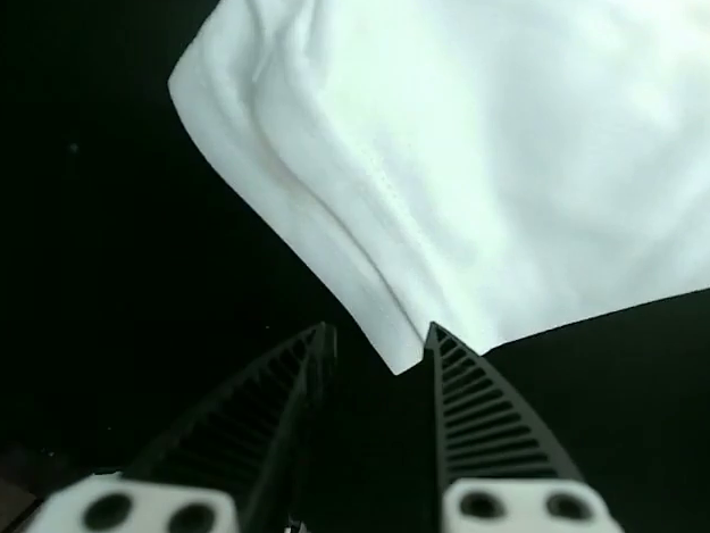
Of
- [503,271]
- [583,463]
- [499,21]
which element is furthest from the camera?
[583,463]

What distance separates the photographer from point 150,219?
16.4cm

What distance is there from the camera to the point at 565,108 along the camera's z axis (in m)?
0.133

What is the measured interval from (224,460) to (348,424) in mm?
124

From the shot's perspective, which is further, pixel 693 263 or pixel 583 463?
pixel 583 463

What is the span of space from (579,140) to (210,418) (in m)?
0.113

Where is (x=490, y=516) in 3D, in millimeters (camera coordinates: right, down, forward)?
(20, 37, 77)

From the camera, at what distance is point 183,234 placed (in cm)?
16.6

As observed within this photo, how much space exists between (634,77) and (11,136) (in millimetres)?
173

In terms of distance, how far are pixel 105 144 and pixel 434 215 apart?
9.9cm

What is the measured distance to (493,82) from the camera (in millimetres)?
132

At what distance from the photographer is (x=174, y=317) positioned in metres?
0.186

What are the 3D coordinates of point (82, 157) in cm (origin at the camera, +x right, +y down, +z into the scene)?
(-8.2, -3.3, 15.4)

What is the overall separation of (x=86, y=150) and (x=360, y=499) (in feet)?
0.592

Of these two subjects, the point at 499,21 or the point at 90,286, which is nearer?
the point at 499,21

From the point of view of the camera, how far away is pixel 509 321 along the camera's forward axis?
168mm

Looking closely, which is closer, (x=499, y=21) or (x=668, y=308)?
(x=499, y=21)

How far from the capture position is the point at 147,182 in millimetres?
157

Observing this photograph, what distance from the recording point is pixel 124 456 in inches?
9.22

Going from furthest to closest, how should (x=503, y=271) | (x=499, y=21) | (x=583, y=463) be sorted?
(x=583, y=463), (x=503, y=271), (x=499, y=21)

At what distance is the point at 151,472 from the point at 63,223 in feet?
0.373

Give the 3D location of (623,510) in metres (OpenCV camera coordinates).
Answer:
(0.113, 0.103, 0.221)

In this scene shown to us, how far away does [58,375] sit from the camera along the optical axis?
20.8 cm
